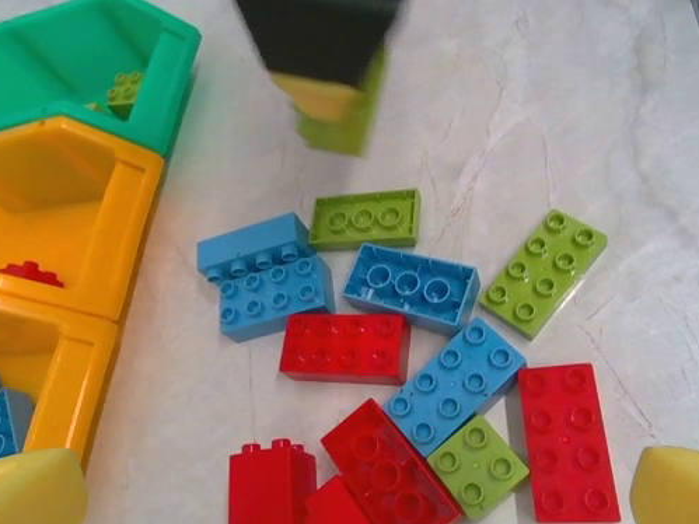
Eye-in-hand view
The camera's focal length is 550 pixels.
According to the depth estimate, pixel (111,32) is 43.1 cm from the camera.
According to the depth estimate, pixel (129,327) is 35.6 cm from the camera.
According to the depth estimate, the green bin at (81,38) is 43.8 cm from the camera.
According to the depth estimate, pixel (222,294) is 31.5 cm from the camera.
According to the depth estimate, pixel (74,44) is 44.3 cm from the camera.
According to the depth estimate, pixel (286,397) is 29.7 cm from the camera.
